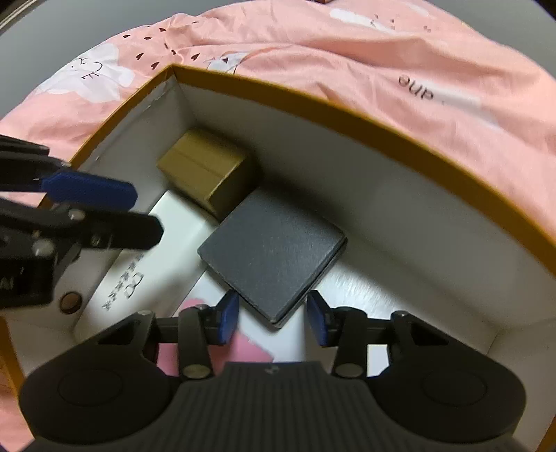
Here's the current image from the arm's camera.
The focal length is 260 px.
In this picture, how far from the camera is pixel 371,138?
Looks like 4.0 inches.

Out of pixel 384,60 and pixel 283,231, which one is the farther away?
The farther one is pixel 384,60.

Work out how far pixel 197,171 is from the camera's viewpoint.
Estimated at 6.4 inches.

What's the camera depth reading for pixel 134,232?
Roughly 4.0 inches.

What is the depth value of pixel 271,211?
About 6.8 inches from the camera.

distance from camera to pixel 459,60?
Approximately 8.5 inches.

